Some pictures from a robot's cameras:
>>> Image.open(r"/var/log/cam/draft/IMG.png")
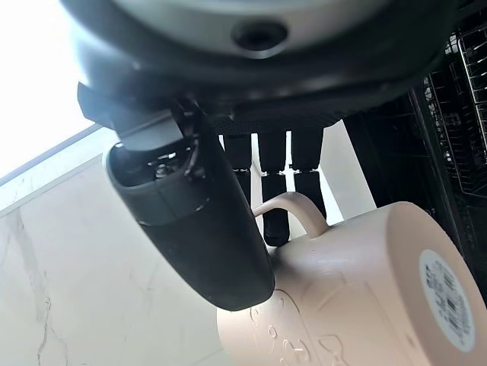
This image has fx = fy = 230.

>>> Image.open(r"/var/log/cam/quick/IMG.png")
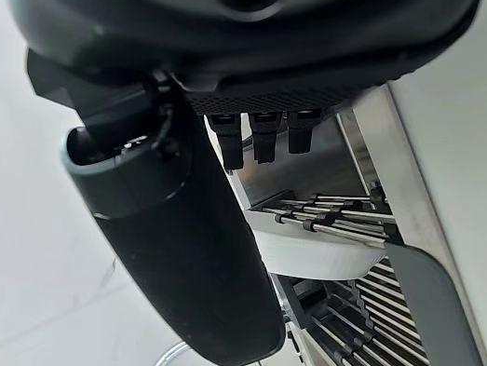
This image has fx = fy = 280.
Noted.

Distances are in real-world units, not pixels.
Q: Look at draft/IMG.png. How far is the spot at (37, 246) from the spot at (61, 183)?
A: 212 mm
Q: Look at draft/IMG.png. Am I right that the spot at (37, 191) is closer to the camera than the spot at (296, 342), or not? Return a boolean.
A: false
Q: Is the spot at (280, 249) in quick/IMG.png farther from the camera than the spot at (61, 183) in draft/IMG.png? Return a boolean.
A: false
